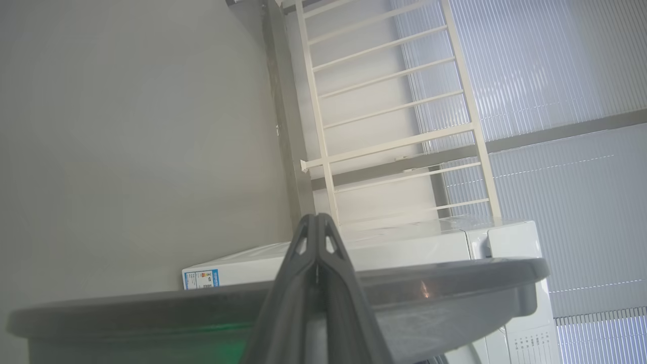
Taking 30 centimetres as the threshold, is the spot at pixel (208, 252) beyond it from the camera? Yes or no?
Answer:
Yes
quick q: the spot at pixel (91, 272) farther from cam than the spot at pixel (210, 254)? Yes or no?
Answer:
No
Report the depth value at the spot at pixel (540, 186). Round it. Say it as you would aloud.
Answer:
Ninety-nine centimetres
